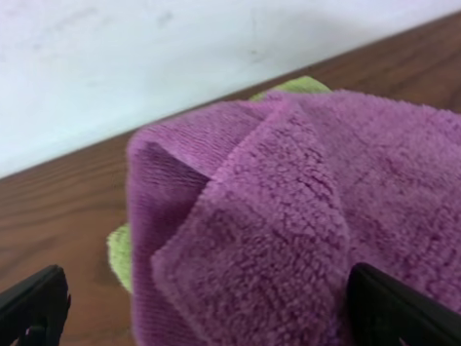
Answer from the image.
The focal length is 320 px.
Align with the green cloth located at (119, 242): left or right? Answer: left
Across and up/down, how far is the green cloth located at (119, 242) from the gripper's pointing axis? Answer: left 2 in; down 1 in
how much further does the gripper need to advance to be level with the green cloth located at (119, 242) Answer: 2 in
